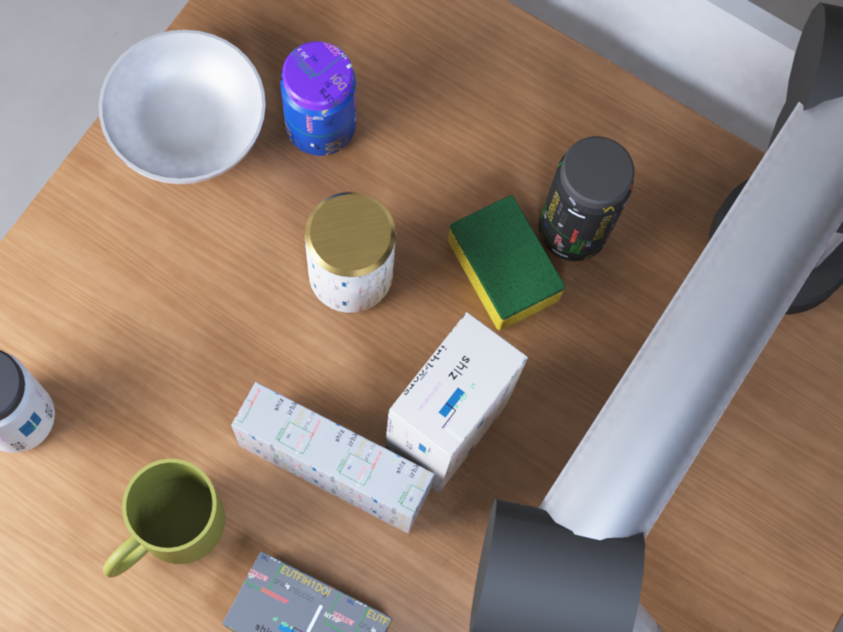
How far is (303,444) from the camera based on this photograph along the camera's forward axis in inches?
45.35

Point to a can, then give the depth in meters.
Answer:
(350, 251), 1.175 meters

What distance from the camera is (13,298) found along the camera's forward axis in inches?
49.81

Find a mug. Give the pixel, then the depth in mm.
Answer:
[168, 516], 1213 mm

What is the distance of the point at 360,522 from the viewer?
4.012 ft

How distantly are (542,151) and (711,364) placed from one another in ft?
1.229

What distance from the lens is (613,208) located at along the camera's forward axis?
3.867ft

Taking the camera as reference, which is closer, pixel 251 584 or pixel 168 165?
pixel 251 584

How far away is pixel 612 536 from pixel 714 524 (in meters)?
0.275

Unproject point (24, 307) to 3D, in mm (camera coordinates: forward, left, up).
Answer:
(1263, 347, 7)

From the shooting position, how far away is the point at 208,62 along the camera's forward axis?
4.319ft

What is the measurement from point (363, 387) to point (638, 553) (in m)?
0.351

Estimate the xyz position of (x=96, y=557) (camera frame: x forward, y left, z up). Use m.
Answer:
(1.205, 0.270, -0.201)

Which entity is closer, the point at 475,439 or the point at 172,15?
the point at 475,439

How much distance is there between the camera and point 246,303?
127.3 cm

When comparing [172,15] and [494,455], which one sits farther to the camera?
[172,15]

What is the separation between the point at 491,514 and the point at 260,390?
0.769 feet

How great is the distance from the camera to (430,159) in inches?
51.94

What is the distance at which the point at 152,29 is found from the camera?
2.175 metres
